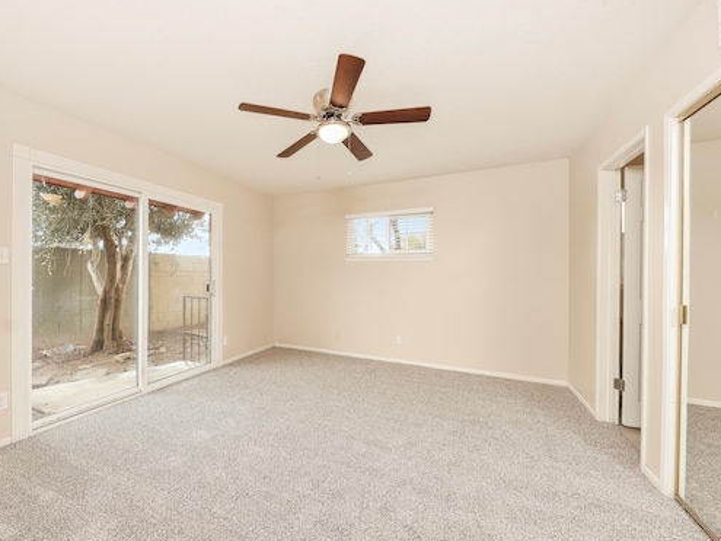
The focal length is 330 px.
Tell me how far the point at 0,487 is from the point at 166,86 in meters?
2.59

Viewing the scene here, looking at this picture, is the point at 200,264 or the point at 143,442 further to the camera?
the point at 200,264

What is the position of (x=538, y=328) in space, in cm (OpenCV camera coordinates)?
(191, 65, 394)

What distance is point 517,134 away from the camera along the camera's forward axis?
10.4 feet

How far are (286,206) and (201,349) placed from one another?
247 cm

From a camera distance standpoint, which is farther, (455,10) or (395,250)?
(395,250)

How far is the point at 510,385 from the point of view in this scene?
374cm

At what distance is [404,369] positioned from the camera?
13.7 feet

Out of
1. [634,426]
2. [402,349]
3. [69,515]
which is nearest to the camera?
[69,515]

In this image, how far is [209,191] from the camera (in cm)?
382

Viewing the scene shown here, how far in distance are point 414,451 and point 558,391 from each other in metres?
2.11

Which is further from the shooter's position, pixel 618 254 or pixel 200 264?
pixel 200 264

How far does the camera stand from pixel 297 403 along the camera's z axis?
2.97m

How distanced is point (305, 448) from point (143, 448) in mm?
1102

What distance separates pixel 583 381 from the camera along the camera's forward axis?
333 centimetres

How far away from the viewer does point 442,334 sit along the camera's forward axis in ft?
14.0

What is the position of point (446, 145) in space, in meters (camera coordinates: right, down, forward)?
(0.78, -1.21, 3.33)

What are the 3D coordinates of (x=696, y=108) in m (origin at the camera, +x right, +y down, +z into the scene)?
(1.61, -0.79, 1.85)

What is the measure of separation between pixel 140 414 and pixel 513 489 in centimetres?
275

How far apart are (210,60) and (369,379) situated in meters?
3.26

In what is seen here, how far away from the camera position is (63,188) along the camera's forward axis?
8.05 ft

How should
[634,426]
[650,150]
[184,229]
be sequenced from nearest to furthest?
[650,150] → [634,426] → [184,229]

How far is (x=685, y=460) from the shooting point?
1.96 metres
